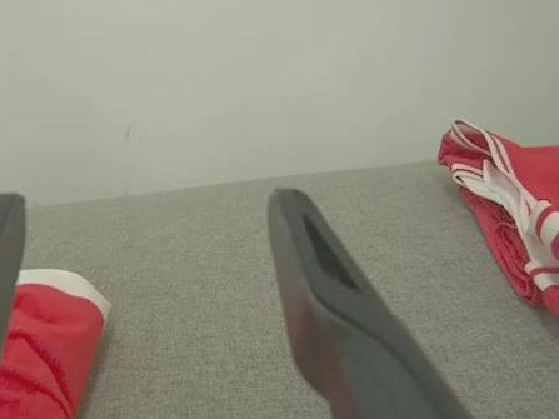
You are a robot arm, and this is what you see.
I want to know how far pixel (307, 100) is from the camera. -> Around 62.4 centimetres.
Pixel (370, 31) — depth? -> Around 60.1 centimetres.
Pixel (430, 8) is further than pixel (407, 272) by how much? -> Around 24.8 centimetres.
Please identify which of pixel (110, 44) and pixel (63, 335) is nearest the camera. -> Pixel (63, 335).
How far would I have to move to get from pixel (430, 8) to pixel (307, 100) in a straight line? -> Around 14.0 centimetres.
